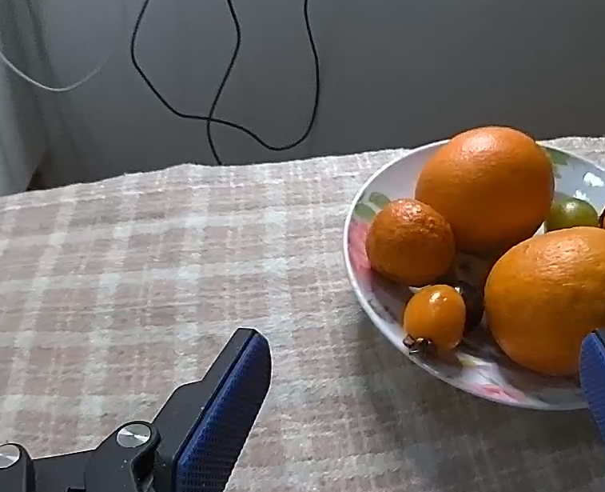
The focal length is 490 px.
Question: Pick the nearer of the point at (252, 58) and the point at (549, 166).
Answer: the point at (549, 166)

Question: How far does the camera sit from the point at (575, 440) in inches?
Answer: 6.9 inches

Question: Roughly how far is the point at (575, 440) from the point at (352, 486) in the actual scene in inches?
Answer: 3.8 inches

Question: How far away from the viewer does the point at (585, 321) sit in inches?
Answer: 5.9 inches

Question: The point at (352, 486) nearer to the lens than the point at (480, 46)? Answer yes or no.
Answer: yes

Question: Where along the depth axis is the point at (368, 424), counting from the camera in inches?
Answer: 7.8 inches

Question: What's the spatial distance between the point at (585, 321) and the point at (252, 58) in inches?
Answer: 19.3 inches

